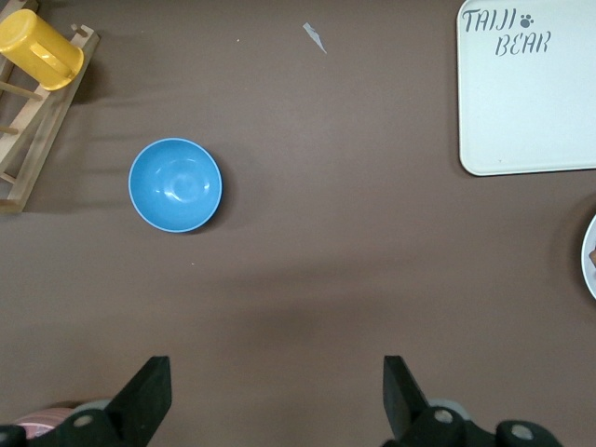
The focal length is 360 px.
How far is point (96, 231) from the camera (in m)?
0.57
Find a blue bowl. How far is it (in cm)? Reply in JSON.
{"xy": [175, 184], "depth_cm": 55.0}
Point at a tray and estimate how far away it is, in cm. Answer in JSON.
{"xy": [521, 140], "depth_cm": 55.1}
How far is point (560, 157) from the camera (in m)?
0.55
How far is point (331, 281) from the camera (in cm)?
57.5
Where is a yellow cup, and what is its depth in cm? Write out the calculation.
Pixel: (37, 48)
Endpoints: (22, 69), (54, 29)
Apparent size = √((54 − 22)² + (69 − 29)²) = 51 px
True size ≈ 6.6 cm
Depth = focal length × true size ÷ apparent size = 360 × 6.6 ÷ 51 = 46.6 cm
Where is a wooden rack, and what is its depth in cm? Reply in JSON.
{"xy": [28, 140], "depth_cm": 55.2}
